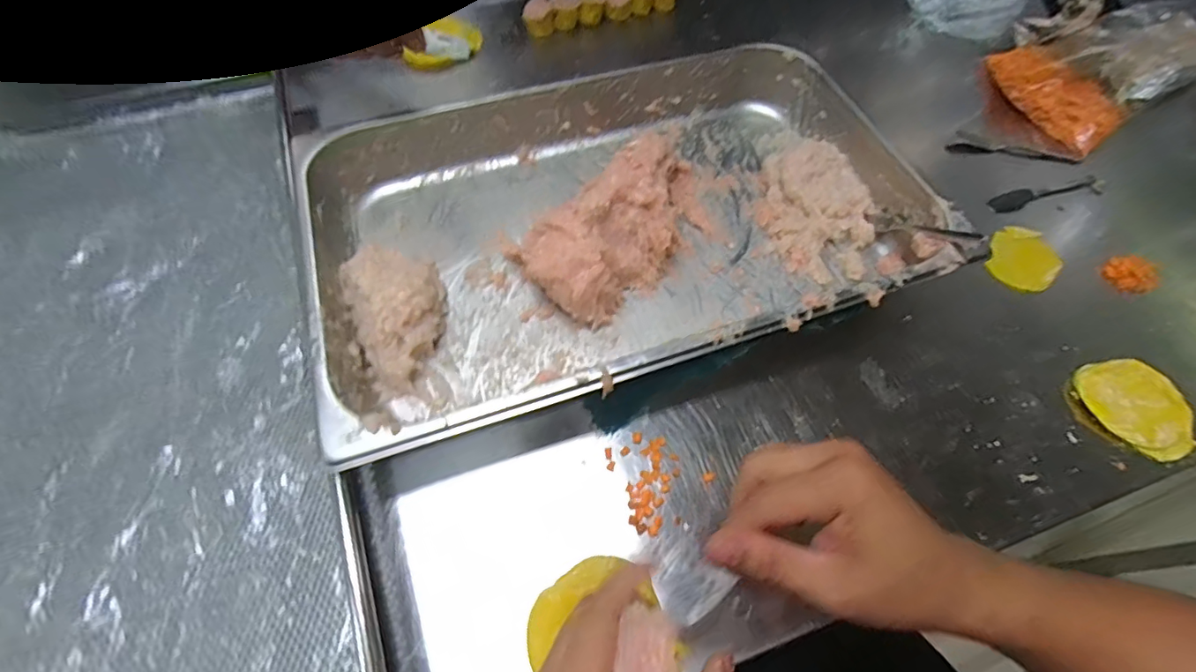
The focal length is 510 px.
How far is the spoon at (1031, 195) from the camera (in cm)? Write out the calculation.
Edge pixels: (988, 207), (1102, 182)
Physical span across the view ~ 12.4 cm
Apparent span = sqrt((1102 - 988)**2 + (207 - 182)**2) = 117 px
Depth = focal length * physical span / apparent span = 510 * 12.4 / 117 = 54.1 cm
